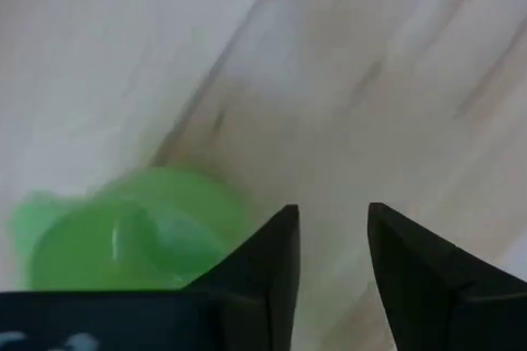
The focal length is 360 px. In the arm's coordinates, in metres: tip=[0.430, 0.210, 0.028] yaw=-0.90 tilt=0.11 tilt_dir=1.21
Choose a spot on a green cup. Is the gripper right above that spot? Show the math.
Green cup: pixel (136, 238)
Going straight down, the gripper lands at: (331, 195)
Error right in the picture ≈ -0.068 m
Error up in the picture ≈ -0.012 m
Picture right, in the arm's axes = (cos(yaw), sin(yaw)) = (cos(-0.90), sin(-0.90)) = (0.622, -0.783)
Picture up, in the arm's axes = (-sin(yaw), cos(yaw)) = (0.783, 0.622)
Move = error right * picture right + error up * picture up = -0.068 * (0.622, -0.783) + (-0.012) * (0.783, 0.622) = (-0.052, 0.046) m
New position = tip + move = (0.430, 0.210) + (-0.052, 0.046) = (0.378, 0.256) m
Distance to move = sqrt((-0.052)^2 + 0.046^2) = 0.069 m
Lined up (within 0.02 m)? 0.069 >= 0.02, so no
